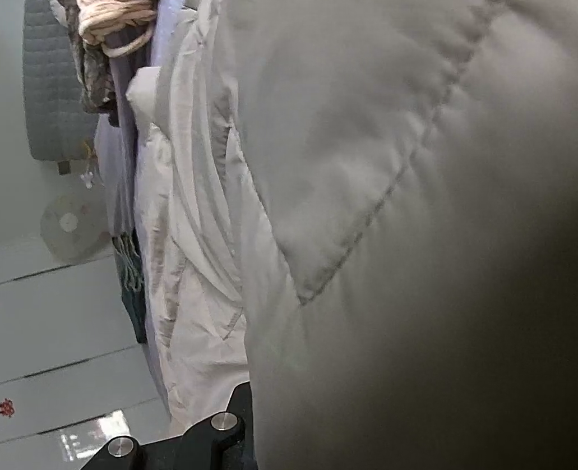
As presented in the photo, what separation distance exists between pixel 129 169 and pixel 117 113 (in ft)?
0.48

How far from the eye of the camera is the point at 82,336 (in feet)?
5.92

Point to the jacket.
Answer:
(497, 224)

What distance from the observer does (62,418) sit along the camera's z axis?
4.815 feet

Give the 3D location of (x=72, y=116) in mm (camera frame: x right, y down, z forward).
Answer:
(-1112, -628, 1450)

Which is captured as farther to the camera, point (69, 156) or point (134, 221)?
point (69, 156)

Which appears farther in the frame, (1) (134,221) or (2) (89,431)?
(2) (89,431)

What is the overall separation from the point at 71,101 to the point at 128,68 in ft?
3.70

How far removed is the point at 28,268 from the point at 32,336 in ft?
1.45

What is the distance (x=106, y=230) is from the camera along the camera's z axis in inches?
83.34

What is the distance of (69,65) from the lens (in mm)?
1223

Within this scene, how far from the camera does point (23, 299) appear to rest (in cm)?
171.6

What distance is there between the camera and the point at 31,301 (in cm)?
173.8

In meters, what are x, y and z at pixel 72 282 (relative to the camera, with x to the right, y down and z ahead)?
(-1.432, 0.270, 1.951)

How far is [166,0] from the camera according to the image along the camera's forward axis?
1.563 ft

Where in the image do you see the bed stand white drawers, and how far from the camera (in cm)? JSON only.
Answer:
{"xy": [37, 364], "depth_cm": 156.3}

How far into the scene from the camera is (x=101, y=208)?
206.5 centimetres

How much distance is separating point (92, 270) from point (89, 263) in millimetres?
50

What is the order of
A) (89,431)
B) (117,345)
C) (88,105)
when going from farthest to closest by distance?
1. (117,345)
2. (89,431)
3. (88,105)
